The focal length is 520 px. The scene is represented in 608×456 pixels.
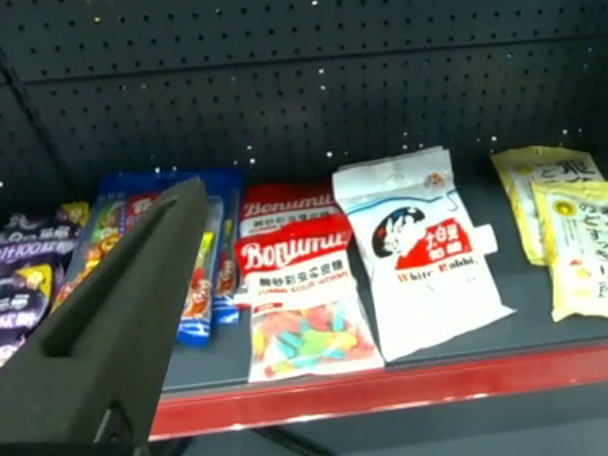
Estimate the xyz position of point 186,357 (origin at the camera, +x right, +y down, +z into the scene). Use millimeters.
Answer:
(-112, 126, 531)

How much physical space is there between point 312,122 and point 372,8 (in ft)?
0.507

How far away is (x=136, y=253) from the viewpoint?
0.354 ft

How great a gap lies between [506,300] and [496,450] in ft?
1.342

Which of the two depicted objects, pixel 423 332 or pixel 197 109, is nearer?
pixel 423 332

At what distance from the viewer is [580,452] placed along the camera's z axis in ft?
2.609

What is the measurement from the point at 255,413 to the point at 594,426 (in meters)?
0.620

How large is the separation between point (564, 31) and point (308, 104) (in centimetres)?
31.0

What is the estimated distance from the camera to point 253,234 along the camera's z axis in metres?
0.615

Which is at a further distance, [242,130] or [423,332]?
[242,130]

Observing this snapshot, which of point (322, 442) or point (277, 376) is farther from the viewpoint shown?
point (322, 442)

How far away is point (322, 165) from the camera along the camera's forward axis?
27.37 inches

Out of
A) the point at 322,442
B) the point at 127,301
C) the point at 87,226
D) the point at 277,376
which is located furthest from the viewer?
the point at 322,442

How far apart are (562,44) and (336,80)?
0.881 ft

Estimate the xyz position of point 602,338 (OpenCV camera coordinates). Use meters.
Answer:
(0.296, 0.110, 0.490)

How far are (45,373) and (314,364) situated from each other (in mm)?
441

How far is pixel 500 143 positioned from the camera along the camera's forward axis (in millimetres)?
675

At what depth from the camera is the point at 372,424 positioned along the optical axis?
2.841 ft

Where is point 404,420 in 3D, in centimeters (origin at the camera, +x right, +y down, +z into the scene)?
(16.7, 31.9, 86.4)

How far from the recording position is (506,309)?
51.7cm

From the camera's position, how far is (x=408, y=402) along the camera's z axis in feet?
1.697

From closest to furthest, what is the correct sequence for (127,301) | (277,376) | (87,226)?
(127,301)
(277,376)
(87,226)

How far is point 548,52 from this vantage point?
0.587 m
